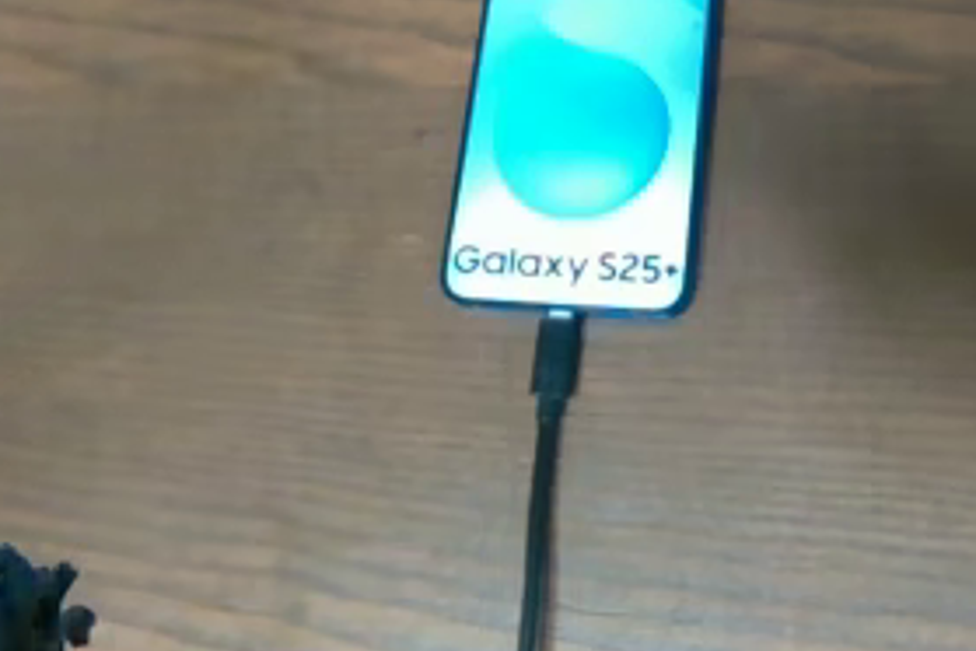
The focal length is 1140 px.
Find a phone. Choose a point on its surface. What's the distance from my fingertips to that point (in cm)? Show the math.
Where the fingertips would meet: at (577, 632), depth ≈ 9.5 cm
Phone: at (603, 5), depth ≈ 35.7 cm
Ahead = object depth − fingertip depth = 35.7 − 9.5 = 26.2 cm
Right of the fingertips ≈ 0.8 cm
Down from the fingertips ≈ -10.0 cm
Straight-line distance = √(ahead² + right² + down²) = √(26.2² + 0.8² + (-10.0)²) = 28.1 cm
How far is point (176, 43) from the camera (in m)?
0.39
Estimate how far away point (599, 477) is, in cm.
31.7
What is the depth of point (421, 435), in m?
0.33
